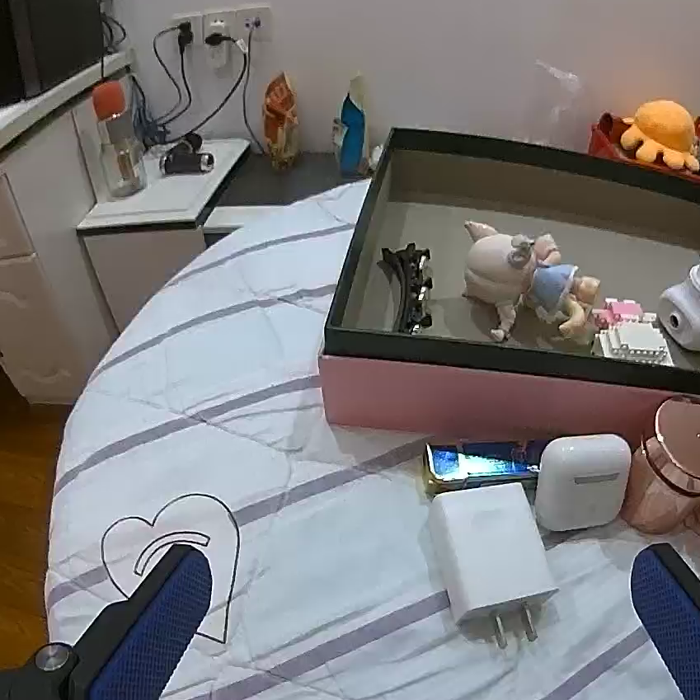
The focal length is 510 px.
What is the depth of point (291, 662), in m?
0.171
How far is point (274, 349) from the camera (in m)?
0.273
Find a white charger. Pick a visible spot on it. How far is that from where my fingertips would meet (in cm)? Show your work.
Where the fingertips would meet: at (415, 534), depth ≈ 13.1 cm
White charger: at (481, 530), depth ≈ 19.5 cm
Ahead = object depth - fingertip depth = 19.5 - 13.1 = 6.4 cm
Right of the fingertips ≈ 2.6 cm
Down from the fingertips ≈ 1.6 cm
Total distance = √(ahead² + right² + down²) = √(6.4² + 2.6² + 1.6²) = 7.1 cm
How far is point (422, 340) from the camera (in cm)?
20.6
